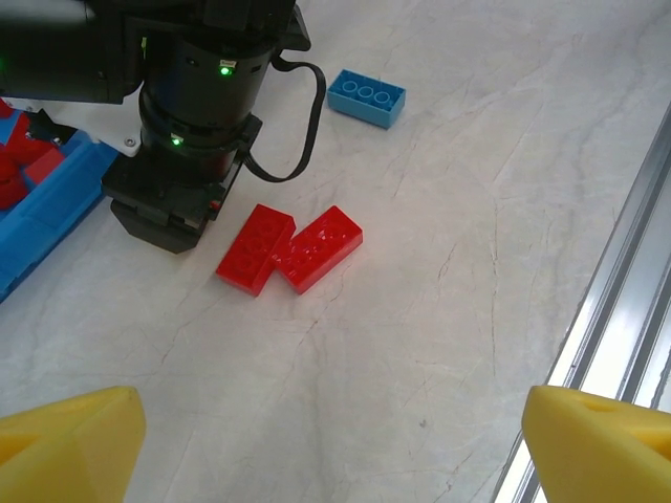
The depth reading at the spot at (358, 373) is 28.0 cm.
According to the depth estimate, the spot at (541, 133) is 35.2 cm from the camera.
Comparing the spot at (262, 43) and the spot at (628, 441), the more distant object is the spot at (262, 43).
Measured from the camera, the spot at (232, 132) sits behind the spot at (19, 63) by 7.2 cm.
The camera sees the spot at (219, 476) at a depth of 26.0 cm.
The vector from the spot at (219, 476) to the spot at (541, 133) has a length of 36.4 cm.
